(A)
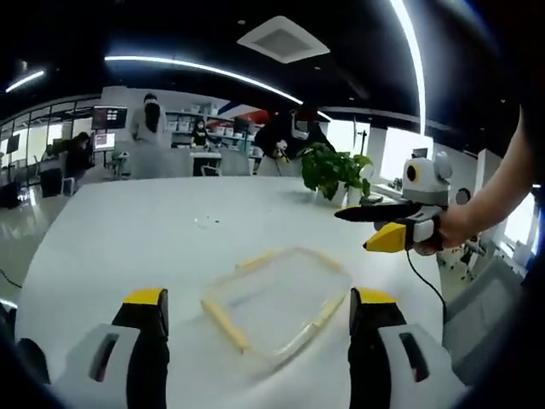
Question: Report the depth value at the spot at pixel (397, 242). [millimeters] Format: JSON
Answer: {"estimate_mm": 140}

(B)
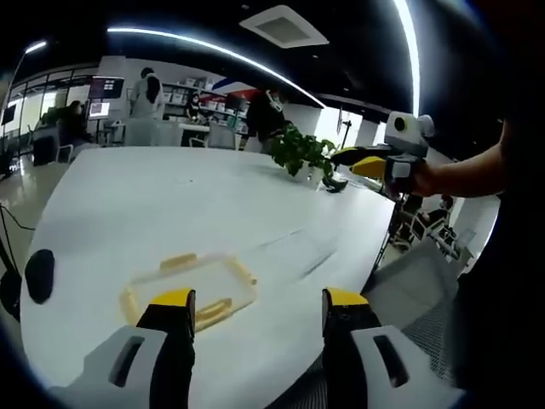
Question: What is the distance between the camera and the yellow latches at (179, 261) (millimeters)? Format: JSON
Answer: {"estimate_mm": 231}

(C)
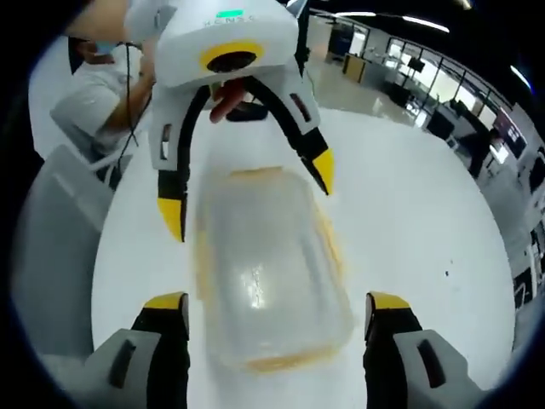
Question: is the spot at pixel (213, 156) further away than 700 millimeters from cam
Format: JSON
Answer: {"estimate": false}

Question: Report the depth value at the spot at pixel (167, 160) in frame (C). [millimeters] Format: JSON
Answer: {"estimate_mm": 110}

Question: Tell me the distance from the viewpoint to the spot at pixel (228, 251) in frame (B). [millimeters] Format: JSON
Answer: {"estimate_mm": 325}

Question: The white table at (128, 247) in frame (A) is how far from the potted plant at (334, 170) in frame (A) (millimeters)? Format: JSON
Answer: {"estimate_mm": 757}

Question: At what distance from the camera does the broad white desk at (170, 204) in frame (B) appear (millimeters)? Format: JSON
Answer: {"estimate_mm": 403}

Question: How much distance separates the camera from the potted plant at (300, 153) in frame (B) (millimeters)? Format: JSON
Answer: {"estimate_mm": 860}

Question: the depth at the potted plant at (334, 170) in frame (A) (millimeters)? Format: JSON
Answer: {"estimate_mm": 721}

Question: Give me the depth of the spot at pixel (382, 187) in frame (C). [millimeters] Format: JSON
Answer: {"estimate_mm": 292}

